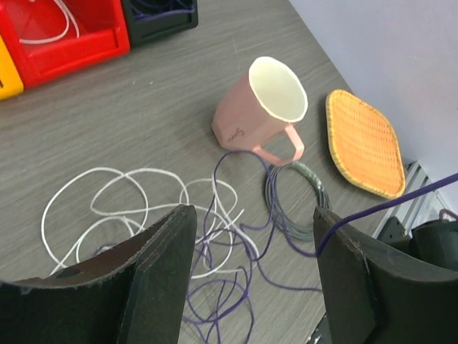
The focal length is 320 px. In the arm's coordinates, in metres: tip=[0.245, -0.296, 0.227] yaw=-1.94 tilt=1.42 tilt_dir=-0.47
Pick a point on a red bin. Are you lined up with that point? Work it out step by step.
Red bin: at (33, 18)
Going straight down, the gripper lands at: (135, 285)
Gap right in the picture ~ -0.158 m
Gap up in the picture ~ 0.256 m
Picture right, in the arm's axes = (cos(yaw), sin(yaw)) = (cos(-1.94), sin(-1.94)) = (-0.361, -0.933)
Picture up, in the arm's axes = (-sin(yaw), cos(yaw)) = (0.933, -0.361)
Move = gap right * picture right + gap up * picture up = -0.158 * (-0.361, -0.933) + 0.256 * (0.933, -0.361) = (0.296, 0.055) m
Goal = tip + move = (0.245, -0.296) + (0.296, 0.055) = (0.541, -0.241) m
Distance to move = sqrt(0.296**2 + 0.055**2) = 0.301 m
Lined up (within 0.02 m)? 0.301 >= 0.02, so no
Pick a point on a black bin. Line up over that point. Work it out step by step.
Black bin: at (156, 15)
Going straight down, the gripper lands at: (135, 285)
Gap right in the picture ~ -0.044 m (as if seen from straight overhead; perspective puts the point's pixel right of the landing spot)
Gap up in the picture ~ 0.306 m
Picture right, in the arm's axes = (cos(yaw), sin(yaw)) = (cos(-1.94), sin(-1.94)) = (-0.361, -0.933)
Picture up, in the arm's axes = (-sin(yaw), cos(yaw)) = (0.933, -0.361)
Move = gap right * picture right + gap up * picture up = -0.044 * (-0.361, -0.933) + 0.306 * (0.933, -0.361) = (0.301, -0.069) m
Goal = tip + move = (0.245, -0.296) + (0.301, -0.069) = (0.546, -0.365) m
Distance to move = sqrt(0.301**2 + (-0.069)**2) = 0.309 m
Lined up before moving (within 0.02 m)? 0.309 >= 0.02, so no
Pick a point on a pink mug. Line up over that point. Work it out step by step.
Pink mug: at (261, 108)
Going straight down, the gripper lands at: (135, 285)
Gap right in the picture ~ 0.070 m
Gap up in the picture ~ 0.166 m
Picture right, in the arm's axes = (cos(yaw), sin(yaw)) = (cos(-1.94), sin(-1.94)) = (-0.361, -0.933)
Picture up, in the arm's axes = (-sin(yaw), cos(yaw)) = (0.933, -0.361)
Move = gap right * picture right + gap up * picture up = 0.070 * (-0.361, -0.933) + 0.166 * (0.933, -0.361) = (0.130, -0.125) m
Goal = tip + move = (0.245, -0.296) + (0.130, -0.125) = (0.375, -0.421) m
Distance to move = sqrt(0.130**2 + (-0.125)**2) = 0.180 m
Lined up before moving (within 0.02 m)? 0.180 >= 0.02, so no
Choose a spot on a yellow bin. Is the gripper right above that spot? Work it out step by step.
Yellow bin: at (11, 86)
Going straight down, the gripper lands at: (135, 285)
Gap right in the picture ~ -0.142 m
Gap up in the picture ~ 0.146 m
Picture right, in the arm's axes = (cos(yaw), sin(yaw)) = (cos(-1.94), sin(-1.94)) = (-0.361, -0.933)
Picture up, in the arm's axes = (-sin(yaw), cos(yaw)) = (0.933, -0.361)
Move = gap right * picture right + gap up * picture up = -0.142 * (-0.361, -0.933) + 0.146 * (0.933, -0.361) = (0.187, 0.080) m
Goal = tip + move = (0.245, -0.296) + (0.187, 0.080) = (0.432, -0.216) m
Distance to move = sqrt(0.187**2 + 0.080**2) = 0.203 m
Lined up (within 0.02 m)? 0.203 >= 0.02, so no
